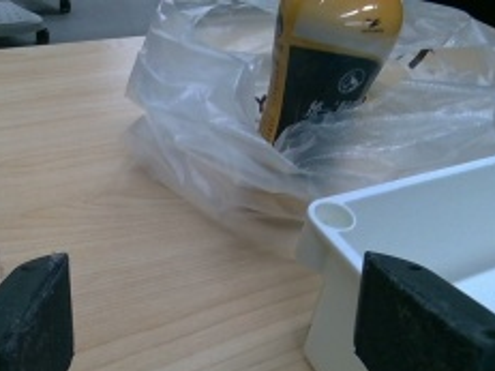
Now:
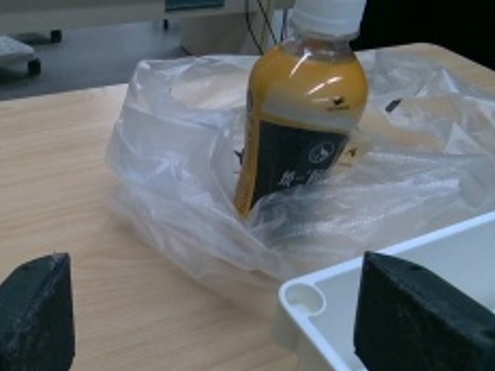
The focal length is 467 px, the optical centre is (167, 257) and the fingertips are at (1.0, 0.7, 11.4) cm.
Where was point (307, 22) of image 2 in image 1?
out of view
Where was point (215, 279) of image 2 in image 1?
[236, 214]
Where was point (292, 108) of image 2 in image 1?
[324, 30]
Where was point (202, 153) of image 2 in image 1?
[227, 83]
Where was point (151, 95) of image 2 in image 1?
[175, 28]
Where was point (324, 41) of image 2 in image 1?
out of view
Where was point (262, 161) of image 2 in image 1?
[289, 91]
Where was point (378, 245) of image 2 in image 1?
[409, 172]
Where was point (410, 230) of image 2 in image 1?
[441, 159]
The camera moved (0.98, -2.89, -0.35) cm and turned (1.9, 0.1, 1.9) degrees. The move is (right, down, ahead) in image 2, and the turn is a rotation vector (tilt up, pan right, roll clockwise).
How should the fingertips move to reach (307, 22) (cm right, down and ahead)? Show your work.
In image 1: out of view, so can't triangulate
Estimated depth ~ 20.4 cm
Right of the camera ~ 6.2 cm
Down from the camera ~ -10.4 cm
From the fingertips = (right, down, depth) - fingertips = (6.2, -10.4, 20.4) - (1.0, 0.7, 11.4) = (5.2, -11.1, 9.0) cm
Between the fingers? no
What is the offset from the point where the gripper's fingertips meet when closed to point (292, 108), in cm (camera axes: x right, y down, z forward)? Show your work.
In image 1: (324, 30)
Lens distortion: small
Corrected for the turn = (324, 30) rotated by (-1.9, -0.1, -1.9) degrees = (313, 44)
Parallax in y = 44 - 108 = -64 px
Pixels from centre = 44 - 257 = -213 px
Depth = (focal length * move down - pixels from centre * move ahead) / parallax = (467 * (-2.89) - (-213) * (-0.35)) / (-64) = (-1349.63 - 74.55) / (-64) = -1424.18 / (-64) = 22.3 cm
Right of the camera = (x - centre x) * depth / focal length = (292 - 167) * 22.3 / 467 = 6.0 cm
Down from the camera = (y - centre y) * depth / focal length = (108 - 257) * 22.3 / 467 = -7.1 cm
From the fingertips = (right, down, depth) - fingertips = (6.0, -7.1, 22.3) - (1.0, 0.7, 11.4) = (5.0, -7.8, 10.9) cm
Between the fingers? no
